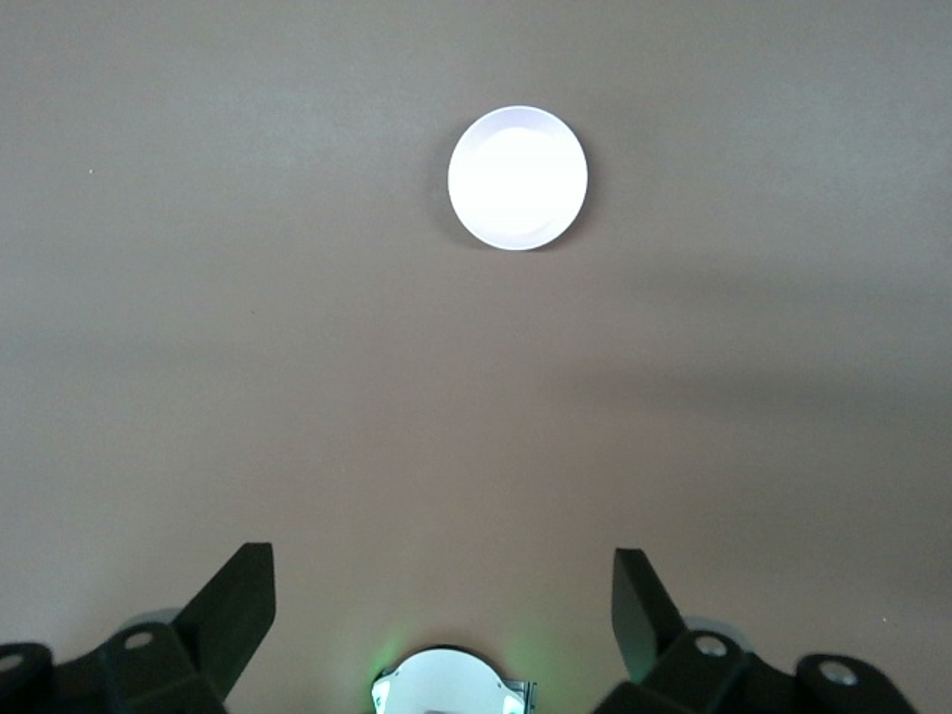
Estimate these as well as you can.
If I'm looking through this camera, how far away is the white bowl @ (516, 179)? Reply in plain English.
=> The white bowl @ (516, 179) appears at a camera distance of 533 millimetres.
Any idea how wide the white bowl @ (516, 179) is? Reply in plain English.
=> The white bowl @ (516, 179) measures 124 millimetres across.
